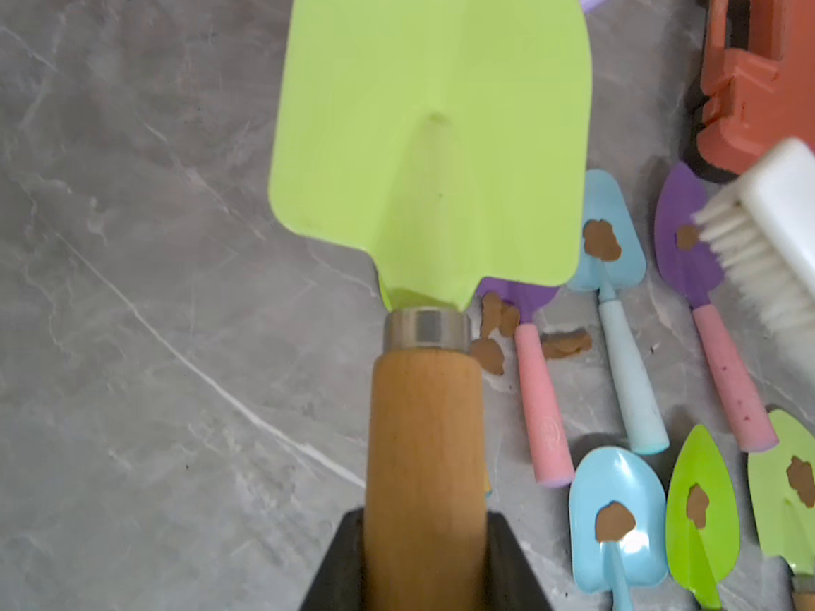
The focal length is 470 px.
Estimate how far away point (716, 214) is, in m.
0.161
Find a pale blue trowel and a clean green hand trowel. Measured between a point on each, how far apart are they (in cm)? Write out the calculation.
Pale blue trowel: at (614, 566), depth ≈ 32.0 cm
Clean green hand trowel: at (431, 140), depth ≈ 9.8 cm
Difference in the image plane ≈ 24.6 cm
Depth difference = 32.0 - 9.8 = 22.2 cm
Straight-line distance = √(difference in the image plane² + depth difference²) = √(24.6² + 22.2²) = 33.1 cm
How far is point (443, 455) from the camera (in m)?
0.078
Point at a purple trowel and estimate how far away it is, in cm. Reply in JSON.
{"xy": [689, 269], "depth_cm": 38.8}
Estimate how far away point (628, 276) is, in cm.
37.7
